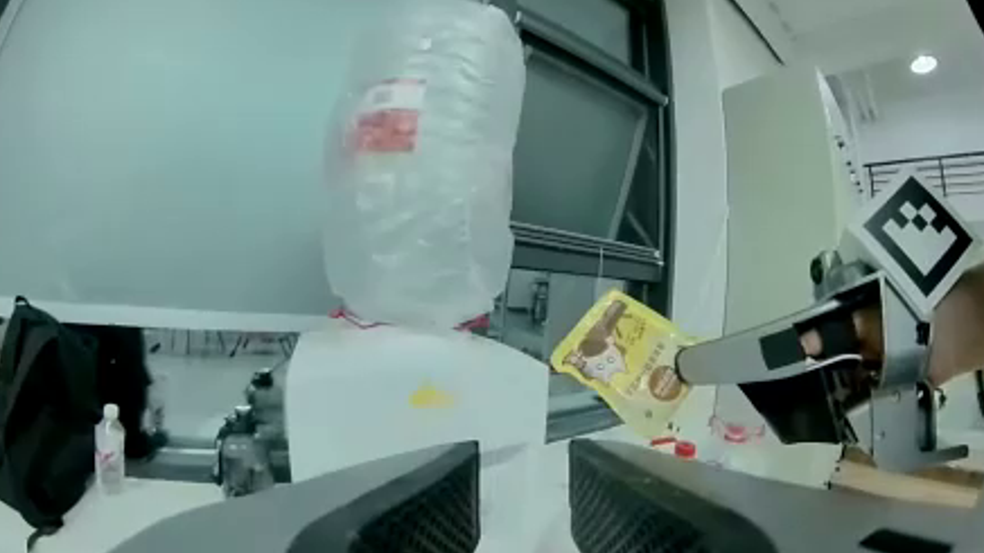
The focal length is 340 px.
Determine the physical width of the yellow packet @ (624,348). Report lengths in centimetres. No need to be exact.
9 centimetres
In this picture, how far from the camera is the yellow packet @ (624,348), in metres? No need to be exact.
0.23 metres
